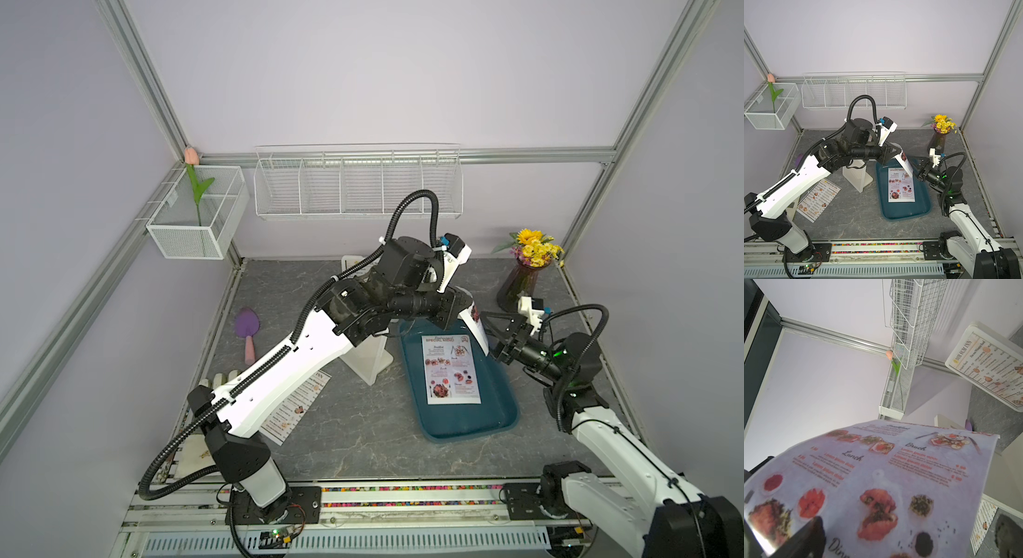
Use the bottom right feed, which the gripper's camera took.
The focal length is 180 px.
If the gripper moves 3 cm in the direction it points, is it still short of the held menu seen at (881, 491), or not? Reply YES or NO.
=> NO
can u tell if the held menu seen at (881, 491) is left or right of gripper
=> Hmm, left.
